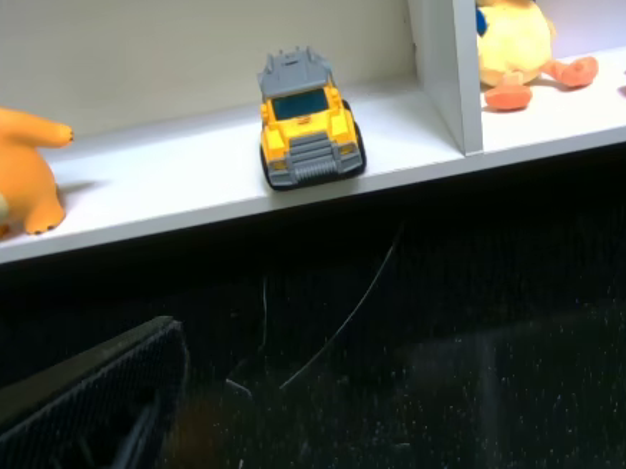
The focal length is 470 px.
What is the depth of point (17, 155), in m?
0.29
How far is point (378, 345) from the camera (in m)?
0.30
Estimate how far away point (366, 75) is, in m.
0.47
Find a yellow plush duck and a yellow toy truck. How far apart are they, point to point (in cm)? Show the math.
Yellow plush duck: at (516, 26), depth ~ 34.1 cm
Yellow toy truck: at (310, 123), depth ~ 27.2 cm
Gap across the image ~ 16.5 cm
Depth gap = 34.1 - 27.2 = 6.9 cm
Total distance = sqrt(gap across the image**2 + depth gap**2) = sqrt(16.5**2 + 6.9**2) = 17.9 cm
